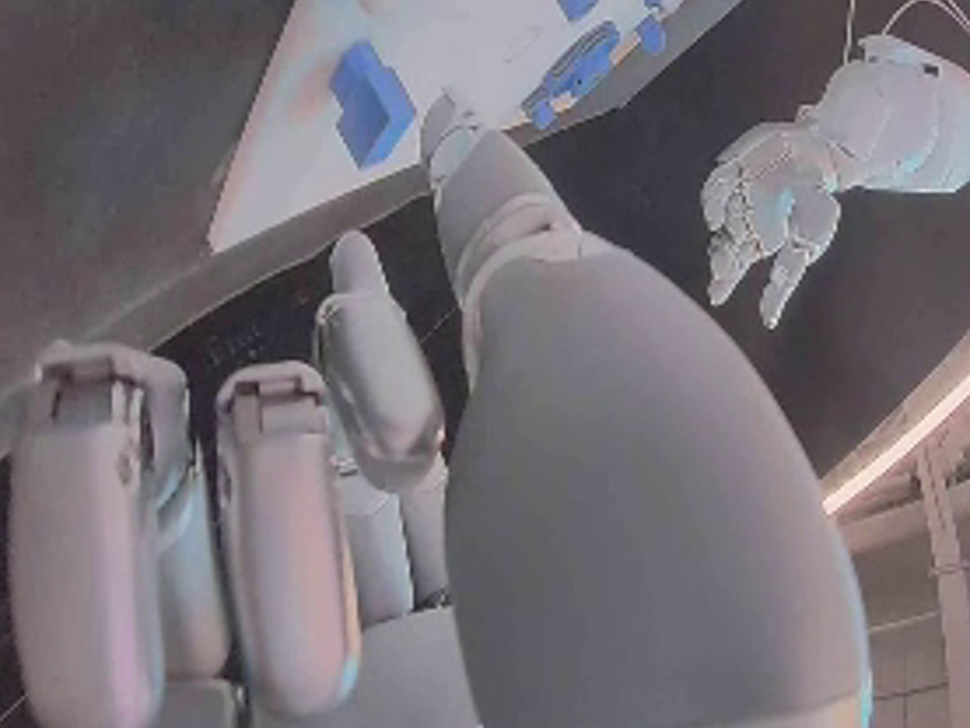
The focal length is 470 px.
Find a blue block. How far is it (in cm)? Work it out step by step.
Position in the image: (372, 117)
Edges: (340, 116), (399, 87)
Apparent span = sqrt((399 - 340)**2 + (116 - 87)**2) = 66 px
Physical span ~ 1.9 cm
Distance from the camera = focal length * physical span / apparent span = 470 * 1.9 / 66 = 13.5 cm
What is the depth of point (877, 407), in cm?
115.4
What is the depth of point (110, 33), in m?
0.065
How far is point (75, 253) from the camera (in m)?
0.105
